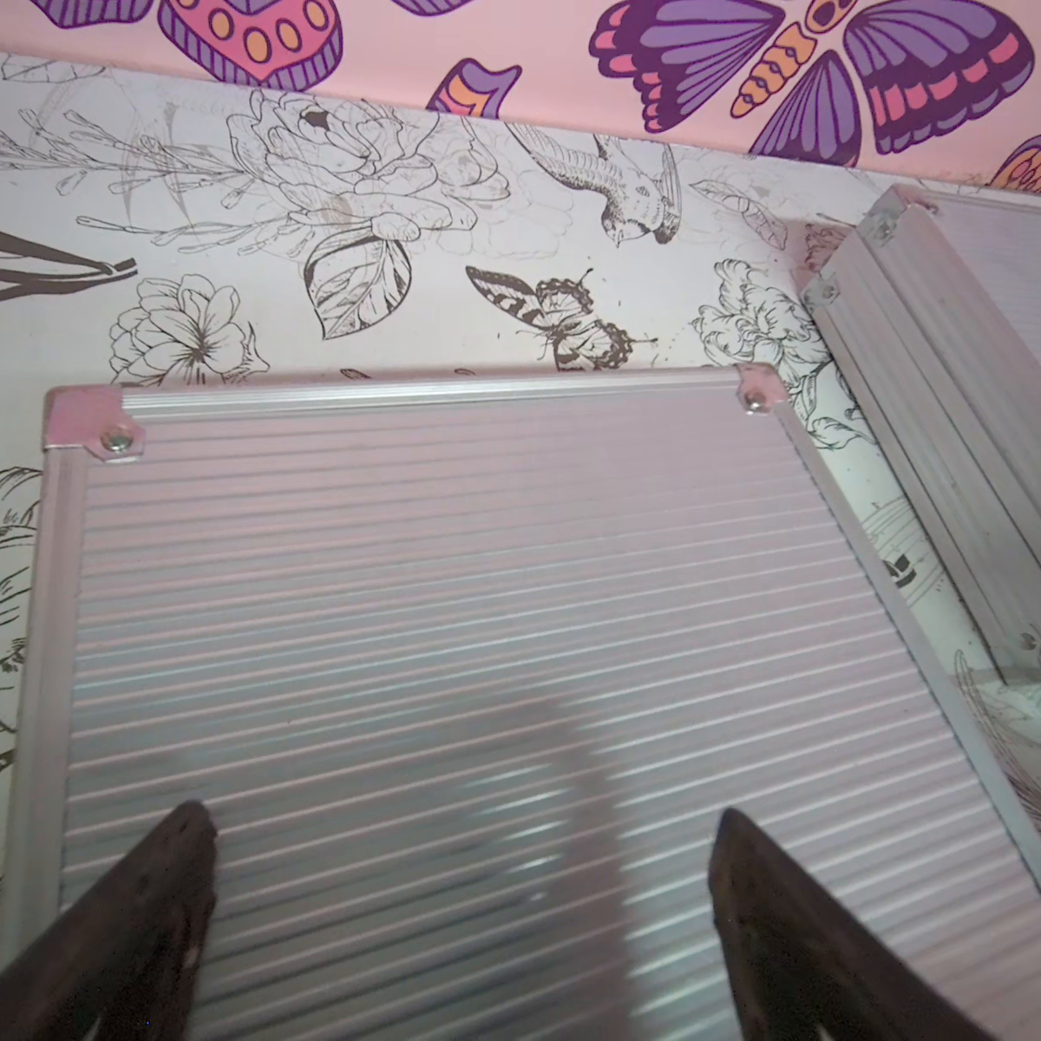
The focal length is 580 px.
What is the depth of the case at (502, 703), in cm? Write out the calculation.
Actual span ~ 20.6 cm
Edge pixels: (24, 703), (963, 704)
Apparent span = sqrt((963 - 24)**2 + (704 - 703)**2) = 939 px
Depth = focal length * actual span / apparent span = 580 * 20.6 / 939 = 12.7 cm
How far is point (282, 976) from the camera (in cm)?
9.5
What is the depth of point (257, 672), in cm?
11.3
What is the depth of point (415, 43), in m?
0.33
